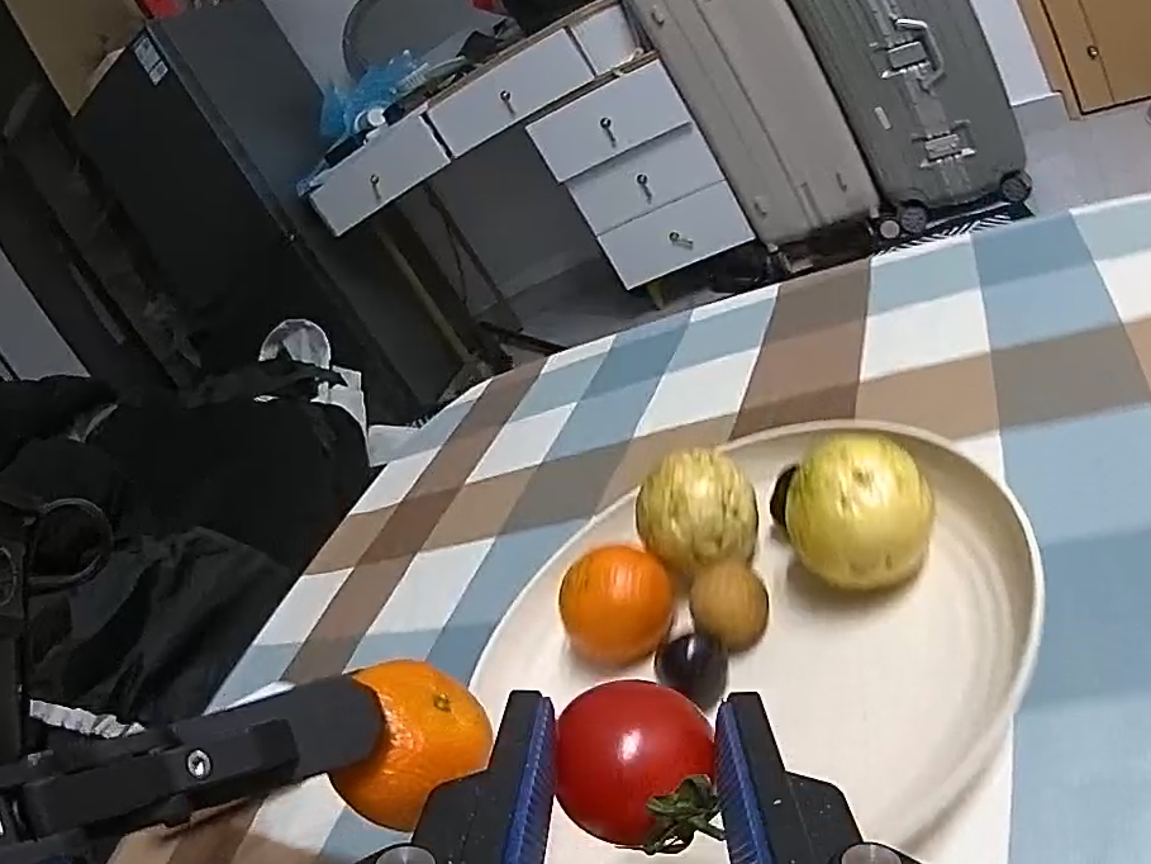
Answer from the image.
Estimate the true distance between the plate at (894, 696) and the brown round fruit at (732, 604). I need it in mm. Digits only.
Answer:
64
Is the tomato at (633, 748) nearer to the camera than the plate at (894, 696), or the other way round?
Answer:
tomato
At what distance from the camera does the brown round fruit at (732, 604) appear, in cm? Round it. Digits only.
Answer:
26
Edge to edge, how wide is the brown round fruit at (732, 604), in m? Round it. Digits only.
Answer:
0.03
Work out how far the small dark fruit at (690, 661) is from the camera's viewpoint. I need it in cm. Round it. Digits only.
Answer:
25
